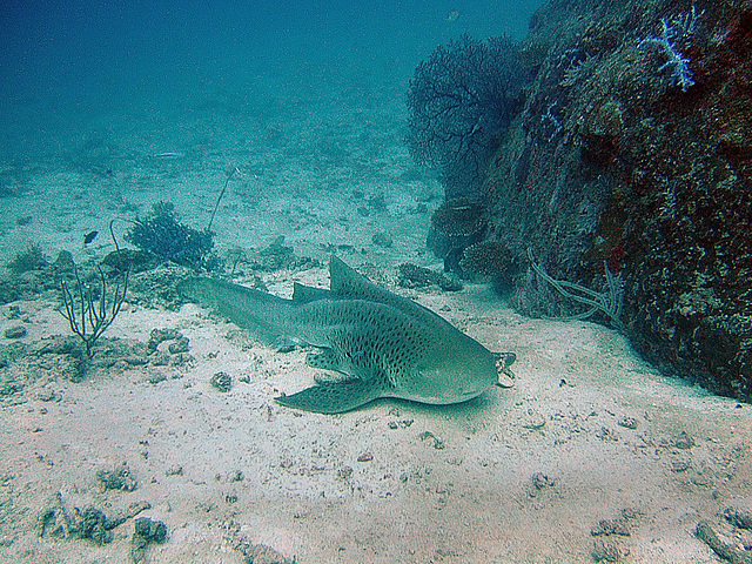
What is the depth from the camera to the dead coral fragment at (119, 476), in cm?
261.5
